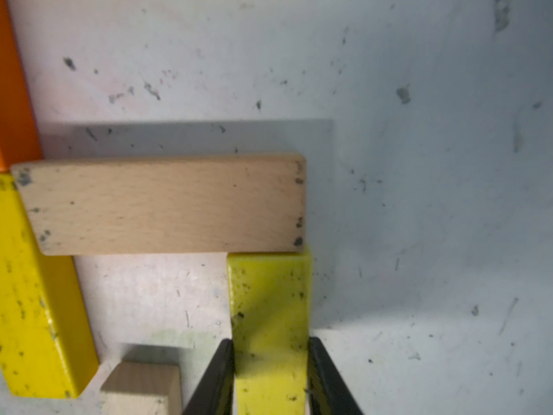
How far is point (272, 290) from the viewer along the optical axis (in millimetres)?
79

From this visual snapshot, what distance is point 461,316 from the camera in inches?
4.11

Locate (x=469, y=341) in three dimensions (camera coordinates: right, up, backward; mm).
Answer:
(87, -57, -108)

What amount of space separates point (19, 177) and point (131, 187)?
0.110 ft

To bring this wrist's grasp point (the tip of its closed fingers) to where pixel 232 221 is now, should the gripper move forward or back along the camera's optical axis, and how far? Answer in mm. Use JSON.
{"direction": "back", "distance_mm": 19}

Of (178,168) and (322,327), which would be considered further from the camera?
(322,327)

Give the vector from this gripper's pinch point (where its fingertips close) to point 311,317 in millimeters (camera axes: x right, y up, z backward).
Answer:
(20, 8, -9)

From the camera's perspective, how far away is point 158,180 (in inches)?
2.77

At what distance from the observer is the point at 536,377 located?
11.5cm

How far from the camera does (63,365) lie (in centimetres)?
8.8

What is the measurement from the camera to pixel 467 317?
0.10 m

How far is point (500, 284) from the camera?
0.10 metres

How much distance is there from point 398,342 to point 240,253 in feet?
0.28

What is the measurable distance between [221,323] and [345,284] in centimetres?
5.7

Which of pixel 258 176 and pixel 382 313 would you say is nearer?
pixel 258 176

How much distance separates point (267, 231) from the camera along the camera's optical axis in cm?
7.5

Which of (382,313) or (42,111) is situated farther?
(382,313)

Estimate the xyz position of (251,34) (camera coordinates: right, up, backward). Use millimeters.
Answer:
(-8, 50, -73)

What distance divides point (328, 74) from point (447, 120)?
43 millimetres

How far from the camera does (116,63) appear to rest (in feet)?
0.24

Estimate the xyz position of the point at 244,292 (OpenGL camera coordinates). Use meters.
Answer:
(-0.011, -0.028, -0.079)

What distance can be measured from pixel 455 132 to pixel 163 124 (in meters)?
0.10

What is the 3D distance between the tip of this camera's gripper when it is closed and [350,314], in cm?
3.9

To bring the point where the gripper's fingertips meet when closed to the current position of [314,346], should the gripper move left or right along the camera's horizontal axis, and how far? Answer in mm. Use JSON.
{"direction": "right", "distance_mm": 18}

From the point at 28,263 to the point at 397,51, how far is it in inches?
5.47
